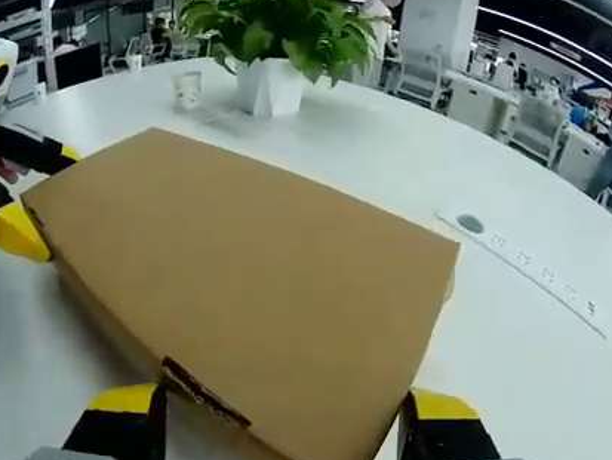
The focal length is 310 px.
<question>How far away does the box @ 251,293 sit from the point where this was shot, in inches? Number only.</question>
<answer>4.9</answer>
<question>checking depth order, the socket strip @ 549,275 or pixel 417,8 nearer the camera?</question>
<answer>socket strip @ 549,275</answer>
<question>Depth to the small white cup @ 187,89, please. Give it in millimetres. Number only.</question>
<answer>612</answer>
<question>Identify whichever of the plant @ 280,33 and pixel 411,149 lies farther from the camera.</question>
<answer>pixel 411,149</answer>
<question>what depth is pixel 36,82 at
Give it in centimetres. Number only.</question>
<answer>127.4</answer>
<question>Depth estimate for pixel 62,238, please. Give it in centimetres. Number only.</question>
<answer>13.6</answer>
